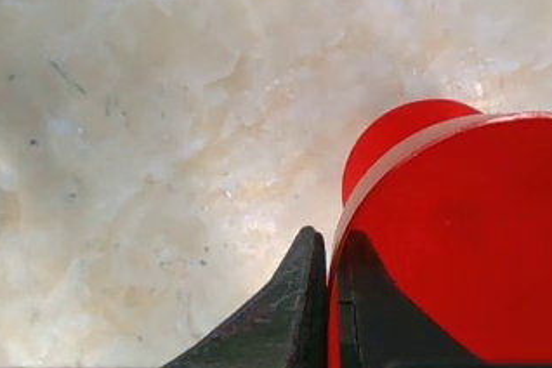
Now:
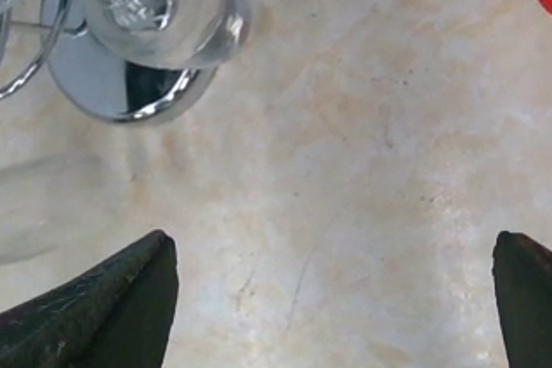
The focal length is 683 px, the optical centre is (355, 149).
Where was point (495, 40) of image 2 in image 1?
[299, 201]
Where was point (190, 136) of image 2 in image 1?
out of view
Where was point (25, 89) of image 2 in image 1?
out of view
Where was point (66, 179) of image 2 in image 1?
out of view
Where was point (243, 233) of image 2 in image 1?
out of view
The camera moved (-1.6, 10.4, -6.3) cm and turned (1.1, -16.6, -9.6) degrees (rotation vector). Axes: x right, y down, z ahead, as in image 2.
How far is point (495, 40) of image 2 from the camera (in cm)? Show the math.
Match in image 1: (299, 201)
Lens distortion: small
Without the rotation = (299, 201) rotated by (-1.1, 16.6, 9.6) degrees = (489, 222)
Shift in y = 222 − 40 = 182 px
Pixels from centre = 222 − 149 = 73 px
Depth = (focal length × move down − pixels from centre × move ahead) ÷ shift = (683 × 10.4 − 73 × (-6.3)) ÷ 182 = (7103.2 − (-459.9)) ÷ 182 = 7563.1 ÷ 182 = 41.6 cm
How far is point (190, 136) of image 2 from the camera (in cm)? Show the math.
Match in image 1: out of view, so can't triangulate
Depth ≈ 48.3 cm
